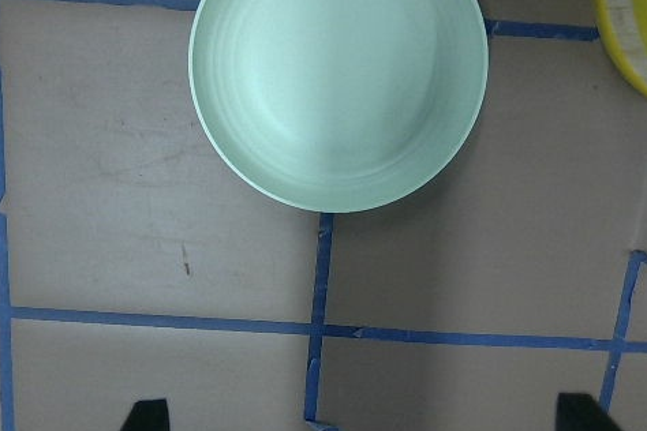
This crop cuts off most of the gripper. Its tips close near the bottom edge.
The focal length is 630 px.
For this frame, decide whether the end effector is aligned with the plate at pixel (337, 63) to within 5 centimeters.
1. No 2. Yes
1.
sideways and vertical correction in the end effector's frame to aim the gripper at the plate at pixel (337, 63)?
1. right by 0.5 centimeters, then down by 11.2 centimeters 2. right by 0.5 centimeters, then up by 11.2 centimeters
2.
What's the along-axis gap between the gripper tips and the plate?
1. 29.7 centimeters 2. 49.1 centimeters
1.
